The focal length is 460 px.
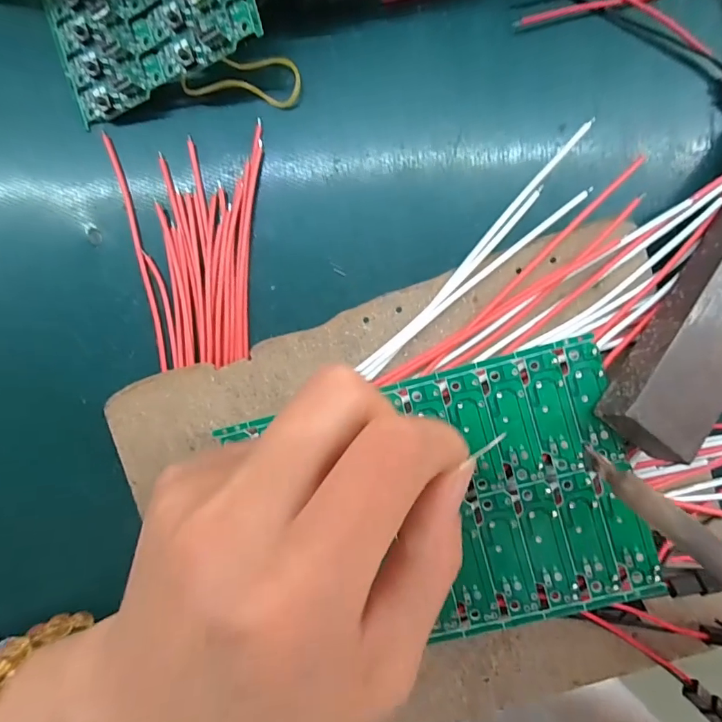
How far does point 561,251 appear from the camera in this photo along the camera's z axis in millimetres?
172

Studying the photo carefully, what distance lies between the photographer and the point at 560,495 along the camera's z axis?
160mm

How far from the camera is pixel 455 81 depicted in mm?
191

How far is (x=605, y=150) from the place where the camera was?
0.630 feet

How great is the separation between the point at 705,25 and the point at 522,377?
0.552ft

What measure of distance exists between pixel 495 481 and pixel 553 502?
21 mm

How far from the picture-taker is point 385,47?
0.19m

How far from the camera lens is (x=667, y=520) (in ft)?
0.41

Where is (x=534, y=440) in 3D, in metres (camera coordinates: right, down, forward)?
(0.061, 0.028, 0.161)

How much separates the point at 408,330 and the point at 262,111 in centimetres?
11.5

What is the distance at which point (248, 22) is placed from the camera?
0.555 feet

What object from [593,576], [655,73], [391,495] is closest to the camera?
[391,495]

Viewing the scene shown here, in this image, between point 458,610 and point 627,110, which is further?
point 627,110

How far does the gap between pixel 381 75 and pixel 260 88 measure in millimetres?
51

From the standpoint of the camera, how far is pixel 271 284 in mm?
201

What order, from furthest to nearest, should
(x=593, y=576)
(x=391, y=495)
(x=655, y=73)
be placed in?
1. (x=655, y=73)
2. (x=593, y=576)
3. (x=391, y=495)

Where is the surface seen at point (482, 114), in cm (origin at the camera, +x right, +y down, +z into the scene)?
(5.1, -10.3, 19.3)

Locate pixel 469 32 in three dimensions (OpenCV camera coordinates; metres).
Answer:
(0.045, -0.136, 0.191)

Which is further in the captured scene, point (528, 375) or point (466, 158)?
point (466, 158)

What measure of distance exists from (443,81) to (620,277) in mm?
108

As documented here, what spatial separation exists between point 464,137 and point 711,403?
137mm

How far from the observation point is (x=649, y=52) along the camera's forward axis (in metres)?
0.18

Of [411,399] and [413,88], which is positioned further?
[413,88]
